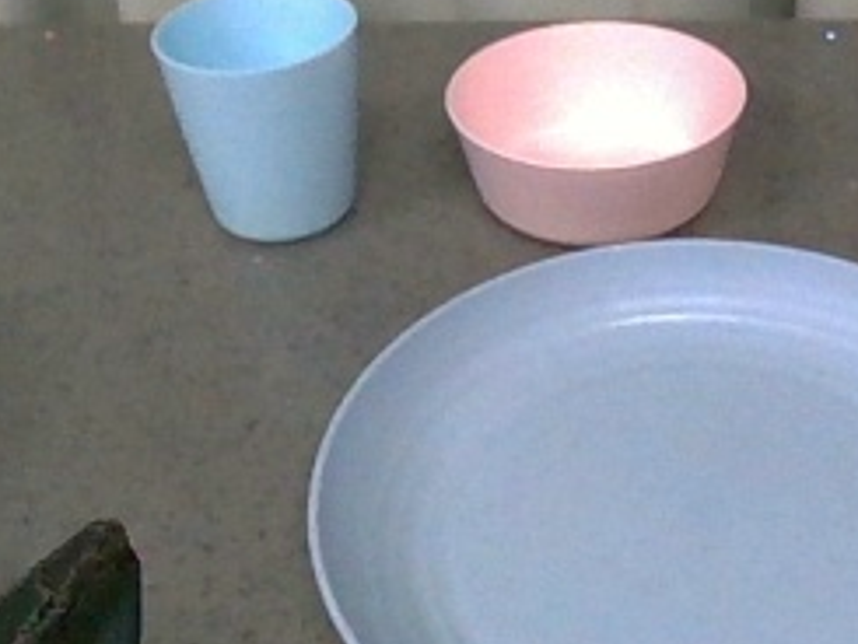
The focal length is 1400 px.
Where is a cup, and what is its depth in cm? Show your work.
Location: (295, 138)
Edge pixels: (176, 112), (355, 112)
Size in the image = 355 - 176 = 179 px
Actual size ≈ 6.5 cm
Distance from the camera = focal length · actual size / size in the image = 1400 · 6.5 / 179 = 50.8 cm
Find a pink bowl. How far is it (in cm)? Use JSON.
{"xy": [600, 120], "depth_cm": 59.9}
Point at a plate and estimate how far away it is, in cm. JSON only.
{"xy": [716, 537], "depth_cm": 40.3}
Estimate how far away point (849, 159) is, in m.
0.59
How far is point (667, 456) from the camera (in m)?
0.43
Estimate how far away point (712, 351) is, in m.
0.47
